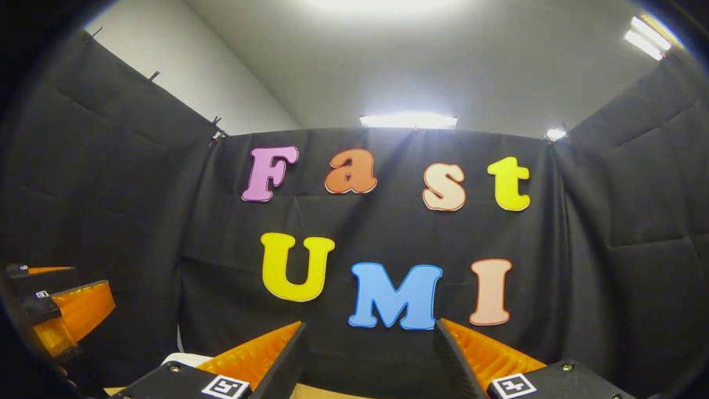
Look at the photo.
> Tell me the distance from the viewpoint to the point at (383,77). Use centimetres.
241.7
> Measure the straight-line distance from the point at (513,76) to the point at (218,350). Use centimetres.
335.4
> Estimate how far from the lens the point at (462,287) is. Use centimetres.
86.4
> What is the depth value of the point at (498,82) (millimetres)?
2050
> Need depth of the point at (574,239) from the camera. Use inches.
28.8
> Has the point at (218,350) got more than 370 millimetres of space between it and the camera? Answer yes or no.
yes
